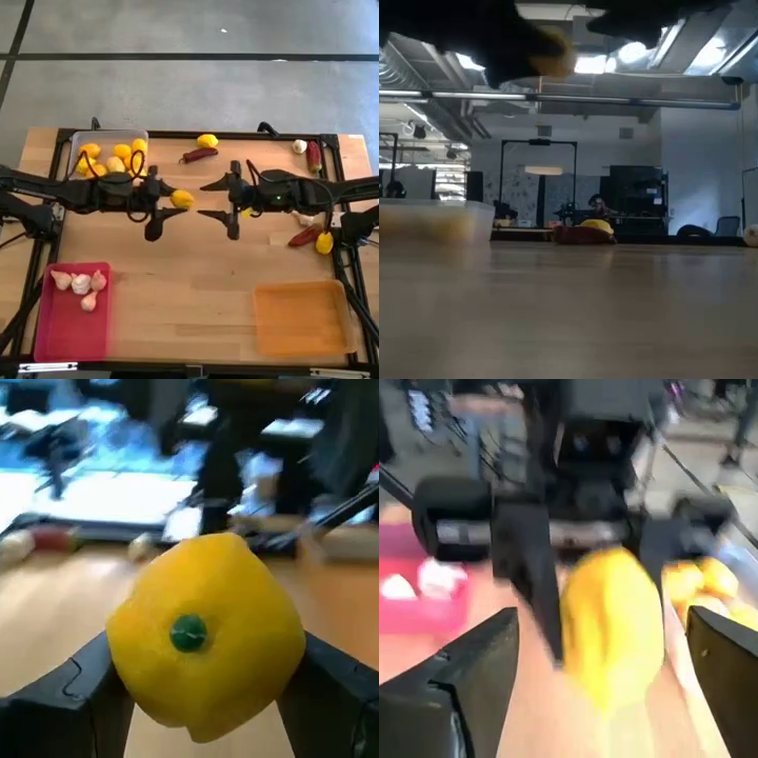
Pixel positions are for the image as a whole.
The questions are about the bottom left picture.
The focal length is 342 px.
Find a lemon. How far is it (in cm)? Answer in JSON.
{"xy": [206, 635], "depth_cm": 6.7}
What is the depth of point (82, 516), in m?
0.676
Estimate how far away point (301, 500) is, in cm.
83.1
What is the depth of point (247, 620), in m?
0.067
